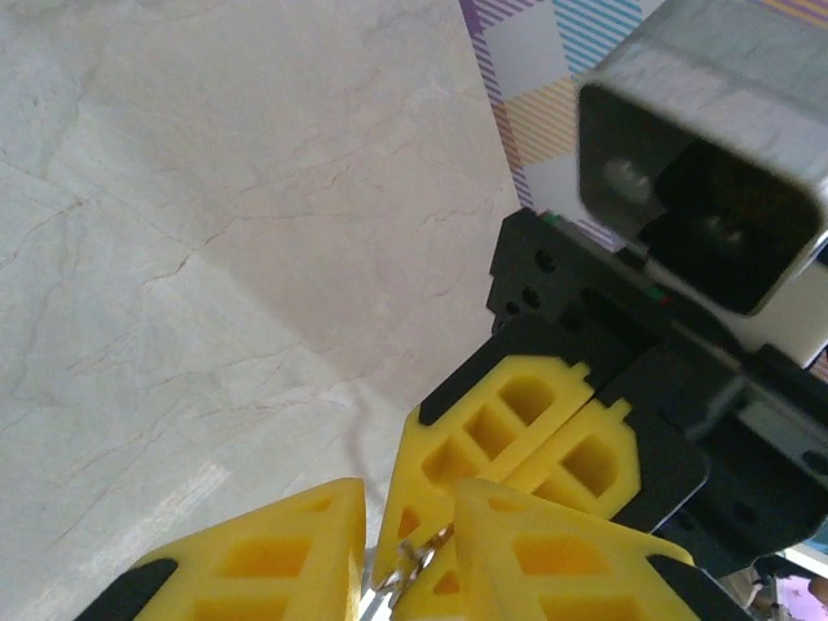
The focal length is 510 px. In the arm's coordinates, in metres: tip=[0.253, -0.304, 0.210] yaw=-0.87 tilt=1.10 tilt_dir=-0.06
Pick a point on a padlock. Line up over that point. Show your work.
Padlock: pixel (409, 564)
Where the gripper would land: (30, 471)
Error right in the image ≈ 0.012 m
Error up in the image ≈ -0.014 m
Image right, in the arm's axes = (cos(yaw), sin(yaw)) = (cos(-0.87), sin(-0.87)) = (0.645, -0.764)
Image up, in the arm's axes = (-sin(yaw), cos(yaw)) = (0.764, 0.645)
Move = error right × image right + error up × image up = 0.012 × (0.645, -0.764) + (-0.014) × (0.764, 0.645) = (-0.003, -0.018) m
Target = tip + move = (0.253, -0.304) + (-0.003, -0.018) = (0.250, -0.322) m
Distance to move = √((-0.003)² + (-0.018)²) = 0.018 m
Lined up to begin with (within 0.02 m)? 0.018 < 0.02, so yes
